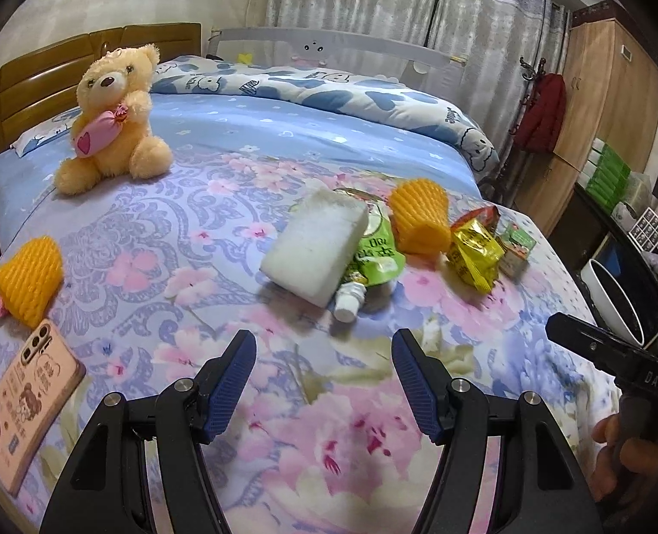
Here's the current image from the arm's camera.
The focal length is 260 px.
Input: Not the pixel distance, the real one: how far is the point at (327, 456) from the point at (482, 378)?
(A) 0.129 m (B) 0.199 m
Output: A
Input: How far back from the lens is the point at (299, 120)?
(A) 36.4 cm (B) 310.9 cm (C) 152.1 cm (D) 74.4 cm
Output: D
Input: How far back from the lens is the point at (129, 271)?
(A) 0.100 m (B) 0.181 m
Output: B
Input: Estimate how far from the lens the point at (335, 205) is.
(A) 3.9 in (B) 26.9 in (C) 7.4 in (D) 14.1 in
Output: C
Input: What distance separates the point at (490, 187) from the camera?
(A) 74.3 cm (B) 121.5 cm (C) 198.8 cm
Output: C
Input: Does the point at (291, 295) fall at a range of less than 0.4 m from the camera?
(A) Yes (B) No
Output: A
